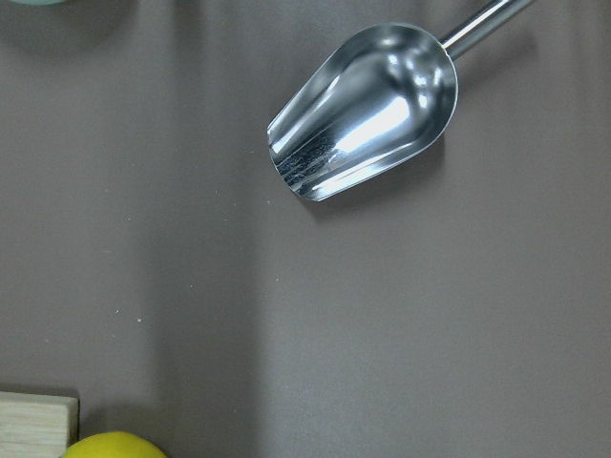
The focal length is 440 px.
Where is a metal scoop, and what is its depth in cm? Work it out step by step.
Location: (378, 102)
Endpoints: (357, 34), (443, 130)
Size in the image = √((443 - 357)² + (130 - 34)²) = 129 px
Actual size ≈ 9.4 cm
Depth = focal length × actual size / size in the image = 440 × 9.4 / 129 = 32.1 cm
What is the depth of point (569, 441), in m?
0.353
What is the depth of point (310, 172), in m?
0.346
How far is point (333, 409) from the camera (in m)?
0.360
